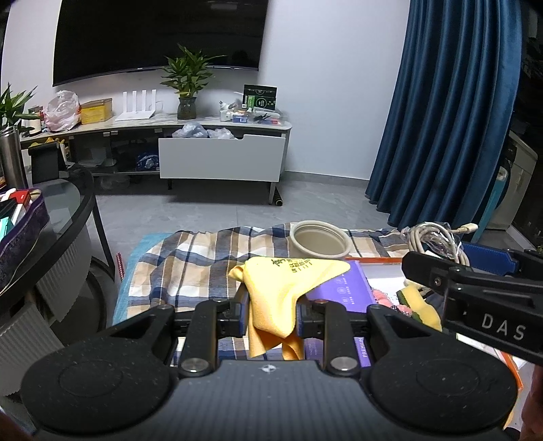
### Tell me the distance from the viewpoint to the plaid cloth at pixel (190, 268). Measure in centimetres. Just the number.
41.2

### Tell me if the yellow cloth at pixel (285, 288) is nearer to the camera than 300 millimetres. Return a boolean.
True

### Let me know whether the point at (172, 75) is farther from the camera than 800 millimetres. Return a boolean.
True

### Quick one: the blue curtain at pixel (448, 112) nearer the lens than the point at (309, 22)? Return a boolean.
True

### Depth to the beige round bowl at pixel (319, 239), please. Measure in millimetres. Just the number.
390

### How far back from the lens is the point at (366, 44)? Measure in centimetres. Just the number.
128.7

